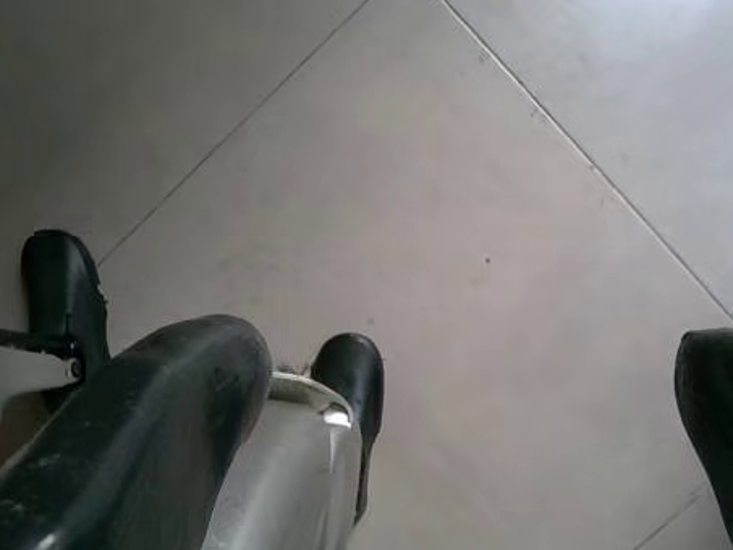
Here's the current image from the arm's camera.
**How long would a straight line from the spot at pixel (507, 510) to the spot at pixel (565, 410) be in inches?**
4.6 in

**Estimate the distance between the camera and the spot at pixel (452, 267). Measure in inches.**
25.2 in

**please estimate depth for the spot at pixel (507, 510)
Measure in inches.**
25.3 in

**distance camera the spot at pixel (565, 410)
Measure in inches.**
25.0 in

